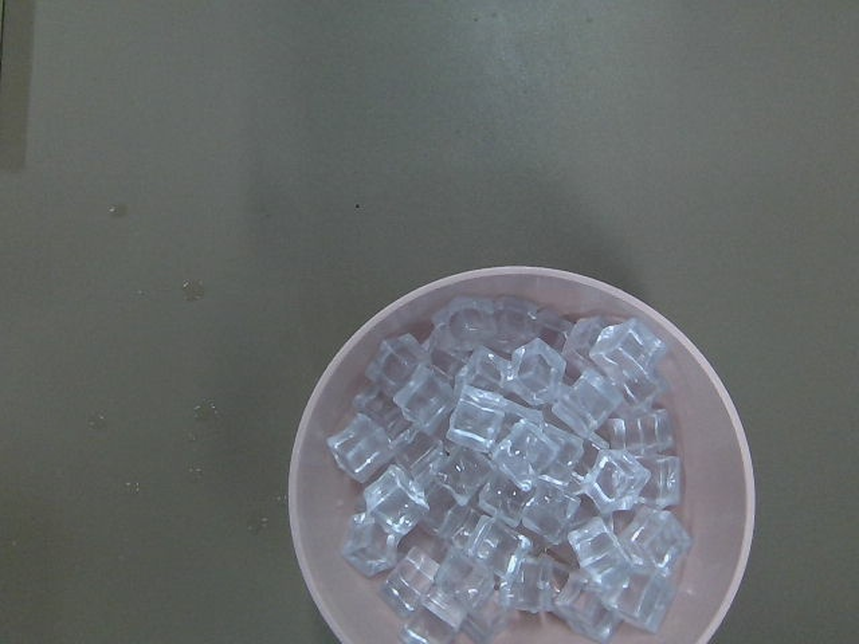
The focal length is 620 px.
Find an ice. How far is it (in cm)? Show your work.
Position in the image: (359, 448)
Edge pixels: (339, 466), (381, 428)
Size in pixels = sqrt((381 - 339)^2 + (466 - 428)^2) = 57 px
True size: about 2.7 cm
Depth = focal length * true size / size in pixels = 620 * 2.7 / 57 = 29.4 cm
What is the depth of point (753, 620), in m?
0.35
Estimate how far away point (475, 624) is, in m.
0.31
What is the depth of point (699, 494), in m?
0.29
